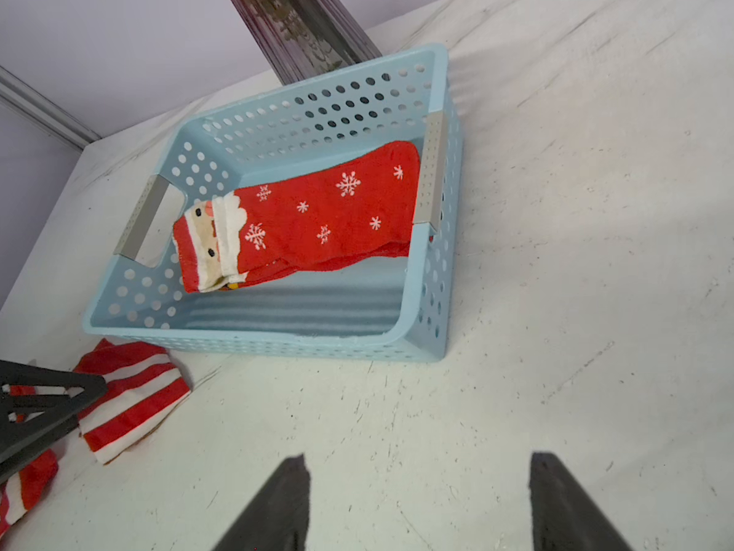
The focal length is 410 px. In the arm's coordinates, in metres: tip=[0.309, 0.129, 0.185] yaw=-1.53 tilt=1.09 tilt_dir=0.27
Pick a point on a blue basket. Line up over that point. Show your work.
Blue basket: at (374, 309)
Where the gripper would land: (543, 508)
Gap right in the picture ≈ -0.108 m
Gap up in the picture ≈ 0.125 m
Picture right, in the arm's axes = (cos(yaw), sin(yaw)) = (cos(-1.53), sin(-1.53)) = (0.041, -0.999)
Picture up, in the arm's axes = (-sin(yaw), cos(yaw)) = (0.999, 0.041)
Move = gap right · picture right + gap up · picture up = -0.108 · (0.041, -0.999) + 0.125 · (0.999, 0.041) = (0.120, 0.113) m
Goal = tip + move = (0.309, 0.129) + (0.120, 0.113) = (0.429, 0.242) m
Distance to move = √(0.120² + 0.113²) = 0.165 m
Lined up to begin with (within 0.02 m)? 0.165 ≥ 0.02, so no
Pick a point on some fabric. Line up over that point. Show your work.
Fabric: at (333, 217)
Where the gripper would land: (543, 508)
Gap right in the picture ≈ -0.132 m
Gap up in the picture ≈ 0.193 m
Picture right, in the arm's axes = (cos(yaw), sin(yaw)) = (cos(-1.53), sin(-1.53)) = (0.041, -0.999)
Picture up, in the arm's axes = (-sin(yaw), cos(yaw)) = (0.999, 0.041)
Move = gap right · picture right + gap up · picture up = -0.132 · (0.041, -0.999) + 0.193 · (0.999, 0.041) = (0.187, 0.140) m
Goal = tip + move = (0.309, 0.129) + (0.187, 0.140) = (0.496, 0.269) m
Distance to move = √(0.187² + 0.140²) = 0.234 m
Lined up to begin with (within 0.02 m)? 0.234 ≥ 0.02, so no
